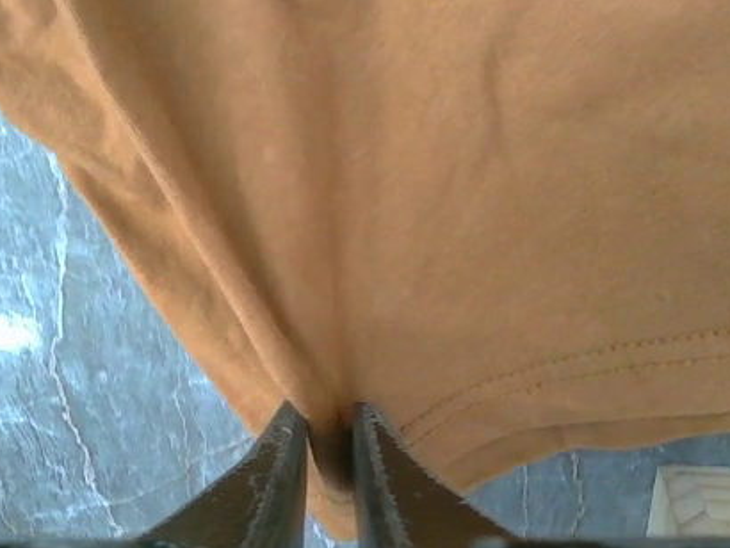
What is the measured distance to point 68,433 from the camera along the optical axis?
196 millimetres

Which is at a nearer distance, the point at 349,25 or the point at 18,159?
the point at 349,25

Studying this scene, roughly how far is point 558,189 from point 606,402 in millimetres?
48

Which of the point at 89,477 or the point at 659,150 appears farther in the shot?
the point at 89,477

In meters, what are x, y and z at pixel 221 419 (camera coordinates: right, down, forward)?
(-0.039, 0.039, 0.185)

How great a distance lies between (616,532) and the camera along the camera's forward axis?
0.18 metres

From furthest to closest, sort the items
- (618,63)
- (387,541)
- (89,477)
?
(89,477) → (618,63) → (387,541)

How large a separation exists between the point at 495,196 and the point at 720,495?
86mm

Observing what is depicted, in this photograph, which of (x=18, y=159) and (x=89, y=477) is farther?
(x=89, y=477)

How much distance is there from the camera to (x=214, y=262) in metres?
0.14

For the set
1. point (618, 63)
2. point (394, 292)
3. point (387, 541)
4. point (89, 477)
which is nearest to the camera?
point (387, 541)

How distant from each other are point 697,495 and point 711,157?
0.08 m

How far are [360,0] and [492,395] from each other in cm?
8.5

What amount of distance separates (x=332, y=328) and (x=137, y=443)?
8.0cm

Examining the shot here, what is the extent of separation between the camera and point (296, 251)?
0.15 m

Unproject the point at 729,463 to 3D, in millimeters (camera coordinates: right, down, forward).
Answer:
(86, 45, 164)

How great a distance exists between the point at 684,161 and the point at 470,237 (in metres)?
0.04

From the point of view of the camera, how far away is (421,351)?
153 mm

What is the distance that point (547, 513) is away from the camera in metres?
0.18

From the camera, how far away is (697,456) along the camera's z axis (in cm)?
16.5

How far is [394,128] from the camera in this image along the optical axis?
0.14m

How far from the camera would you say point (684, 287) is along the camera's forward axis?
0.14 metres

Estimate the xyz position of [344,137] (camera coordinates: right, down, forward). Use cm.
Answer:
(-0.4, -2.7, 14.1)
